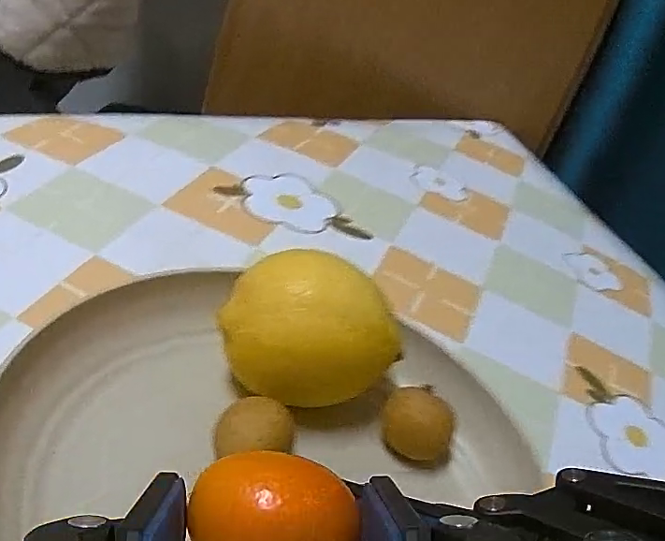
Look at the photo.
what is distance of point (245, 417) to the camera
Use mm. 218
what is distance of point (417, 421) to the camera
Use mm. 247
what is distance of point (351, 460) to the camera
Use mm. 248
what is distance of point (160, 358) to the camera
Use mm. 252
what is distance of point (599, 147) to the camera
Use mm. 594
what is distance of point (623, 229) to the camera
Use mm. 609
